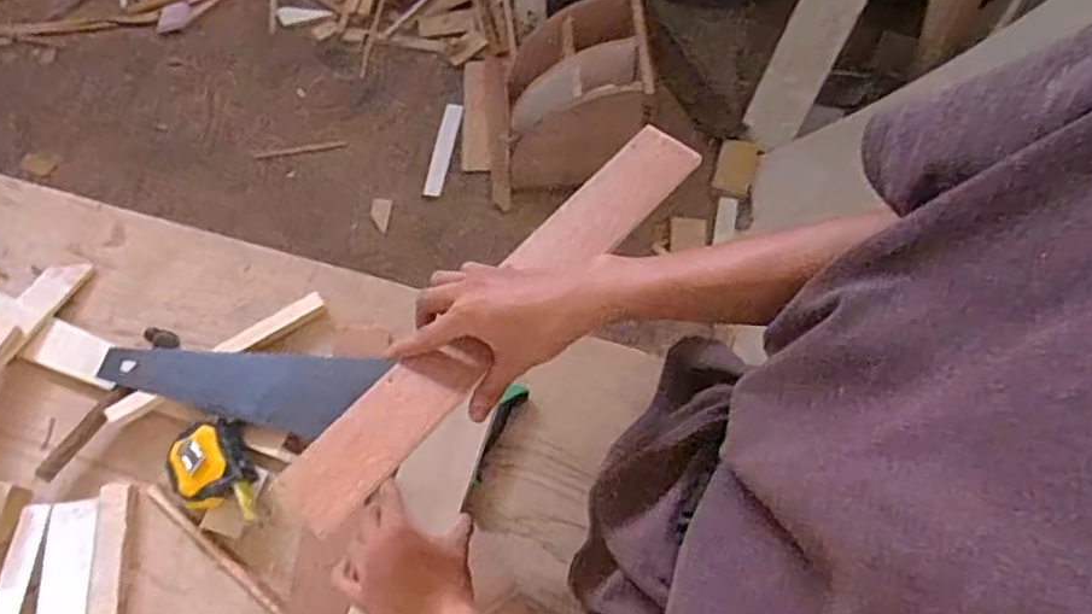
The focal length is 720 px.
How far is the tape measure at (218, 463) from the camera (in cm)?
72.8
